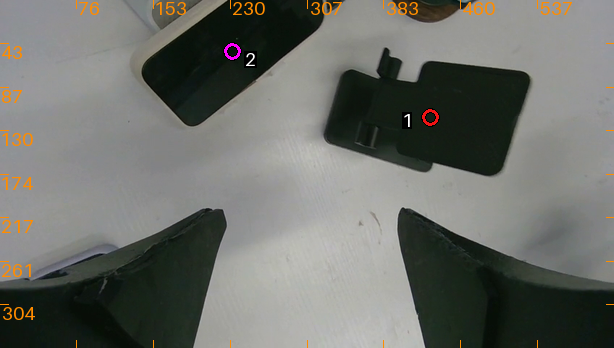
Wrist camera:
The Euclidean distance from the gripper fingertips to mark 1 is 0.112 metres.
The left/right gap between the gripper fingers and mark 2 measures 0.056 metres to the left.
